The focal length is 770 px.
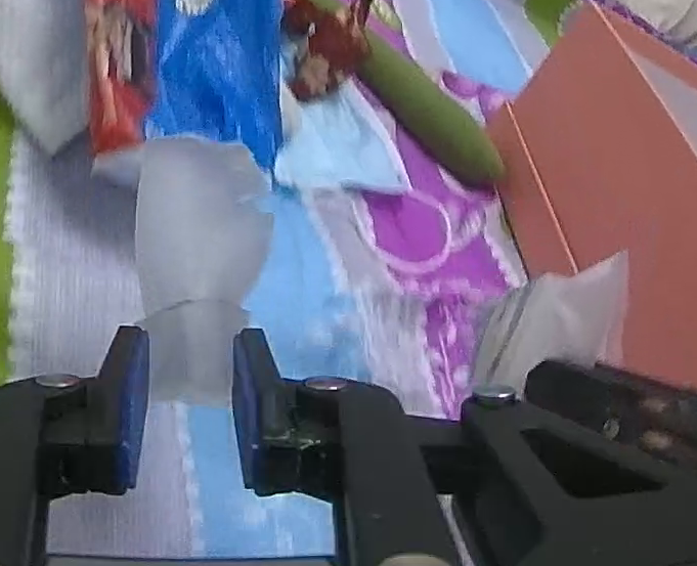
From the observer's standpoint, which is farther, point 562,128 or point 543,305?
point 562,128

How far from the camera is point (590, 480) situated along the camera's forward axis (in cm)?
8.9

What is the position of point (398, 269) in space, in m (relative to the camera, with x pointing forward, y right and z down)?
(0.358, 0.023, -0.006)

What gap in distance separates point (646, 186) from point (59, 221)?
0.878ft

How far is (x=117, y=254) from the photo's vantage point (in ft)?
0.897

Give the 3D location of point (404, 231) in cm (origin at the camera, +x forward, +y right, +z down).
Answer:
(38.3, 2.8, -2.5)

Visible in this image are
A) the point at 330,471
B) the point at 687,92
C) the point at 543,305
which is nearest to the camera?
the point at 330,471

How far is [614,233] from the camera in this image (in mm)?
367

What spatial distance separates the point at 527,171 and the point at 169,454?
0.283 meters

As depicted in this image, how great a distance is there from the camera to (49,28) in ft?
0.899

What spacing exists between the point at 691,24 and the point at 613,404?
86.5 cm

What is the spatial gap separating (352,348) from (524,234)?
0.576 ft

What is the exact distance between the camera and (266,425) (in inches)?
4.13

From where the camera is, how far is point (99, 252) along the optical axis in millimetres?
268

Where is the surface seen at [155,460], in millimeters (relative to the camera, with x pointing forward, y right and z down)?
(231, -58, 57)

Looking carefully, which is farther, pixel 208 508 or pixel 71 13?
pixel 71 13

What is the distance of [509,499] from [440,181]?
1.179 ft

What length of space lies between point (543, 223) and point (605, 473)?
33.8 centimetres

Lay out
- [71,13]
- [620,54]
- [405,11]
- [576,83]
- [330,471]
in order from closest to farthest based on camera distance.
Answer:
1. [330,471]
2. [71,13]
3. [620,54]
4. [576,83]
5. [405,11]

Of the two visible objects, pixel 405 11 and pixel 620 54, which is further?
pixel 405 11

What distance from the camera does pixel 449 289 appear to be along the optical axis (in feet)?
1.177

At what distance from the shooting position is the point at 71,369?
22.9 cm

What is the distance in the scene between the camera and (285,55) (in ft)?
1.293
